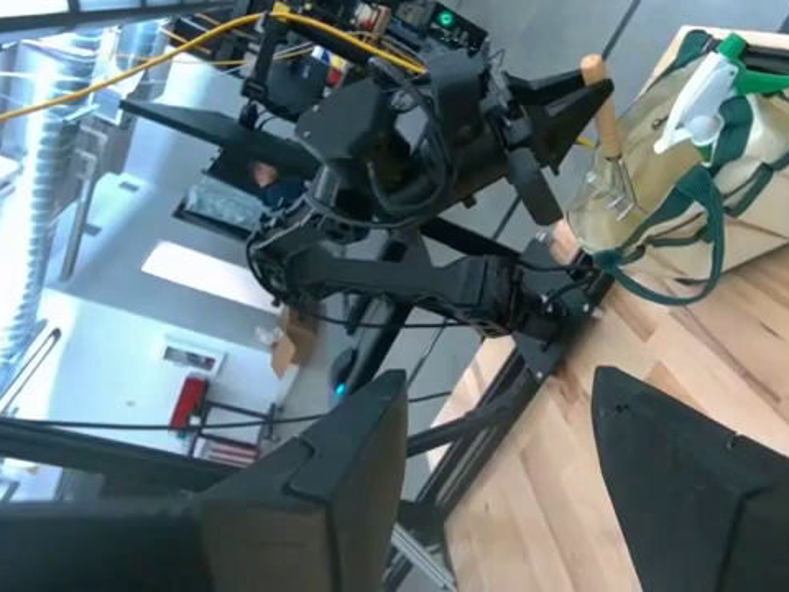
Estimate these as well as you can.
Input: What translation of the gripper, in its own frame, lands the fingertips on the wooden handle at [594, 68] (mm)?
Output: right by 98 millimetres / up by 79 millimetres / forward by 347 millimetres
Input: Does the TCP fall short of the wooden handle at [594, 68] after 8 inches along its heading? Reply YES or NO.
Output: YES
